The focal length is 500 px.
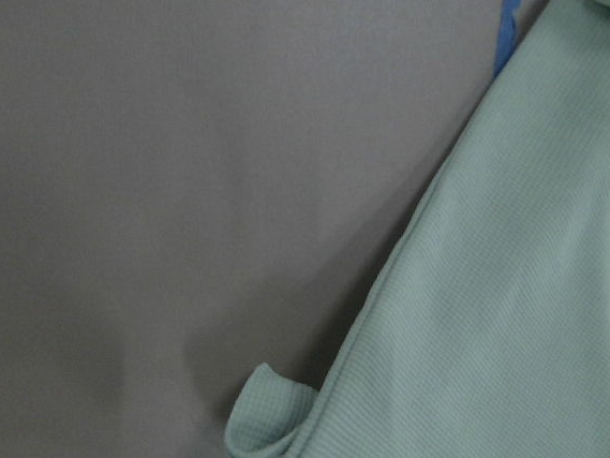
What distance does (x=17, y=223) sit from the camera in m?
0.16

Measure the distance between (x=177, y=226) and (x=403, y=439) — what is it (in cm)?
11.6

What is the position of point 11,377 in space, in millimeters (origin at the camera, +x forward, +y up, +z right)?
(164, -49, -98)

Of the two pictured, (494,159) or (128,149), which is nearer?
(128,149)

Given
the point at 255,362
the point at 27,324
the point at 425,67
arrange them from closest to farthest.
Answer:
the point at 27,324, the point at 255,362, the point at 425,67

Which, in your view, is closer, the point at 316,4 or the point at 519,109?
the point at 316,4

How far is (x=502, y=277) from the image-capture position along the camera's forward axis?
8.24 inches

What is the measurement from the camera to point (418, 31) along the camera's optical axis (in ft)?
0.68

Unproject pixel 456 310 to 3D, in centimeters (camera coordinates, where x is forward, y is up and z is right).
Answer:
(20.4, -3.4, 6.2)

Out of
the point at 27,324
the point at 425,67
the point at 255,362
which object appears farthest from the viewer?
the point at 425,67

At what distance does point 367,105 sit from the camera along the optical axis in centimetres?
20.1

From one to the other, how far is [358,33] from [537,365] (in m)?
0.16

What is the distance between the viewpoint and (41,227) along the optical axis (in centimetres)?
16.6

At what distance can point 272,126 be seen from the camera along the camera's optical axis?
189mm

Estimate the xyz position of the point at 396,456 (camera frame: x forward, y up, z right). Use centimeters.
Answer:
(18.4, -8.5, 3.4)

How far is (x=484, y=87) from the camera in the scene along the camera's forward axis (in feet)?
0.71

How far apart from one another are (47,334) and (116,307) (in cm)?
2.3

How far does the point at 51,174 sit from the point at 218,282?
6.7 centimetres

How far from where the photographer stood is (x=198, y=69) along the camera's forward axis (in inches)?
7.16

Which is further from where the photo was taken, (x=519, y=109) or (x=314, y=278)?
(x=519, y=109)

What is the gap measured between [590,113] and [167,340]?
204 millimetres

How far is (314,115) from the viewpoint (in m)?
0.19

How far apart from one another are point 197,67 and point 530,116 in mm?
143
